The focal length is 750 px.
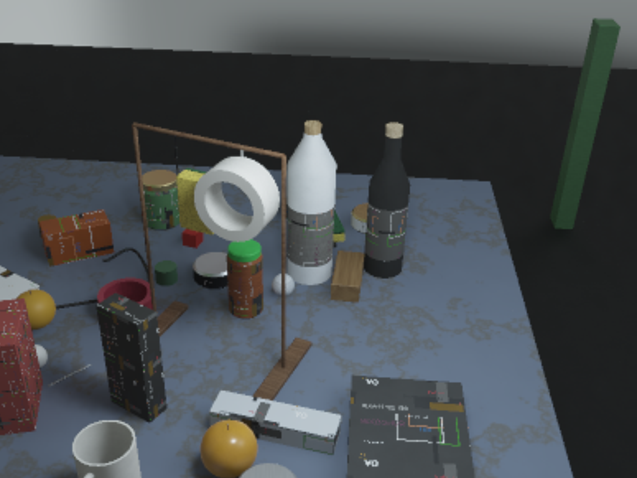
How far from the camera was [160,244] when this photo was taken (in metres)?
1.535

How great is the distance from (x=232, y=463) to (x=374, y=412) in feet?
0.741

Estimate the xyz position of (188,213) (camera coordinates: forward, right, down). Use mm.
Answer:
(1128, -197, -39)

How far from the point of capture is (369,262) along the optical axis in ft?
4.754

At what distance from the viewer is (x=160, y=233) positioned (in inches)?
61.97

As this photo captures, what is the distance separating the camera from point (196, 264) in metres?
1.412

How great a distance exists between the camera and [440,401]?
111.4 cm

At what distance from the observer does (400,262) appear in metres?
1.454

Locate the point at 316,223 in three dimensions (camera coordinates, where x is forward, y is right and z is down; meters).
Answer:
(1.356, -0.003, -0.028)

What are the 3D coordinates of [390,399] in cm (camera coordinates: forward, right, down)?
(111.4, 10.8, 24.0)

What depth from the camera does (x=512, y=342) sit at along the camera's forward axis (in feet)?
4.246

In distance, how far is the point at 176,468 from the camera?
40.69 inches

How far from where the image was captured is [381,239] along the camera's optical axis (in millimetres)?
1408

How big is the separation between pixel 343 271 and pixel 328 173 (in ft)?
0.648
